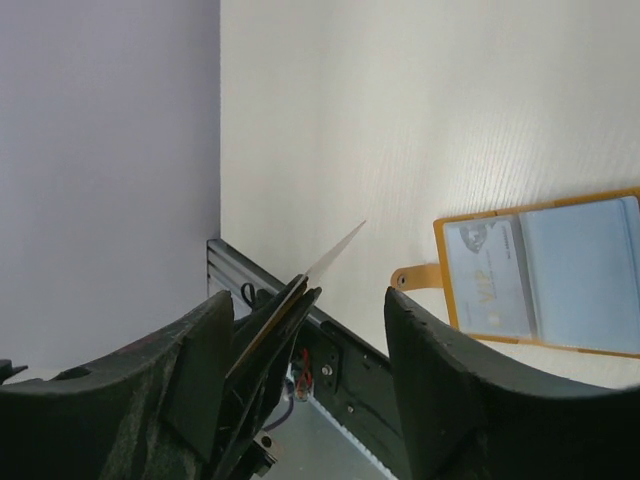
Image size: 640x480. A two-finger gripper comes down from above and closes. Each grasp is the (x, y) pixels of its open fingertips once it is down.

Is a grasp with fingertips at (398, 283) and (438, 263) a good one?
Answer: Yes

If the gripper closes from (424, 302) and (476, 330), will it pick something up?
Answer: No

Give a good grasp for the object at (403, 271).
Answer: [[396, 265], [442, 287]]

